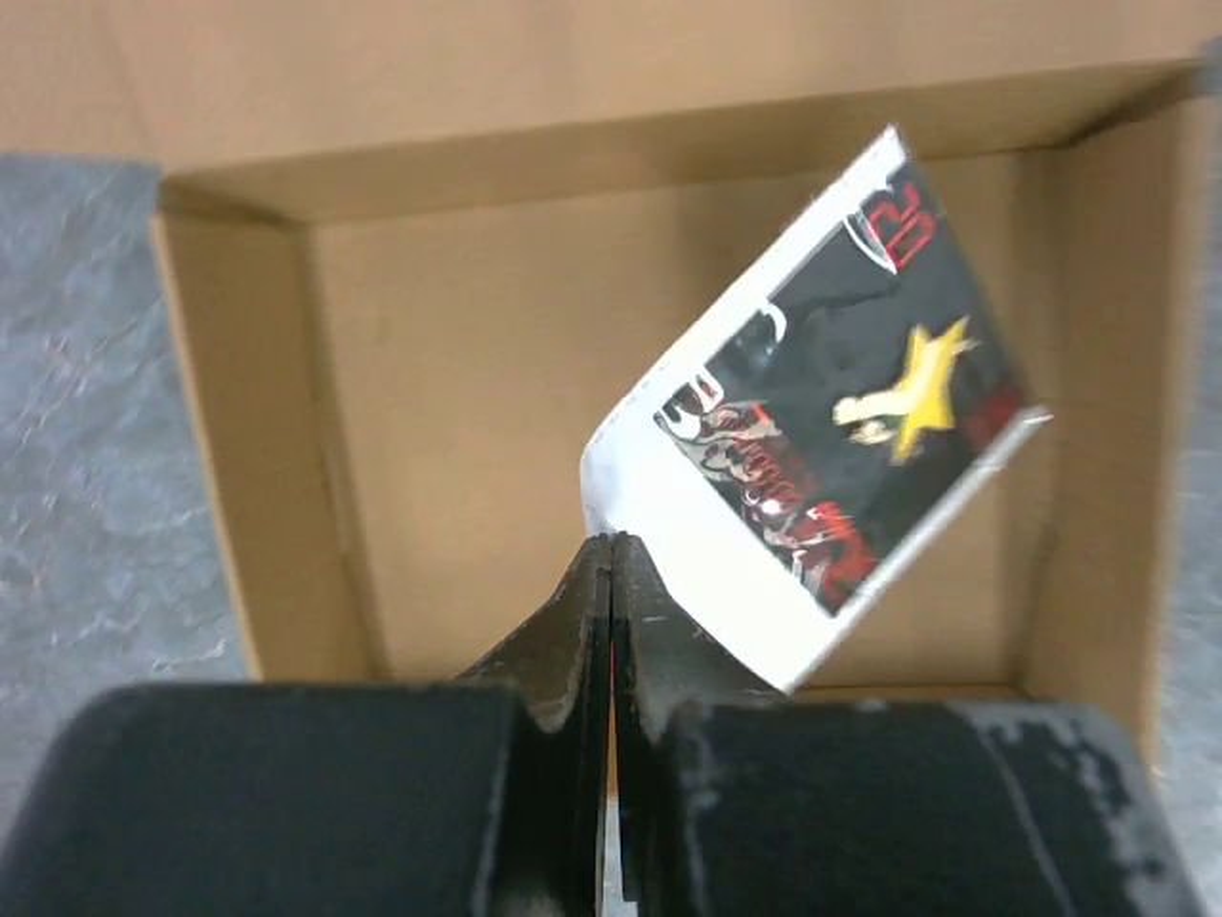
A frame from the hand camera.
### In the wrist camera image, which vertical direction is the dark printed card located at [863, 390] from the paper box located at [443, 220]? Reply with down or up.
down

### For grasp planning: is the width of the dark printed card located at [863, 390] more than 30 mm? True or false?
true

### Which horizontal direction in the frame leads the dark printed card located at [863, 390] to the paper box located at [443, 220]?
left

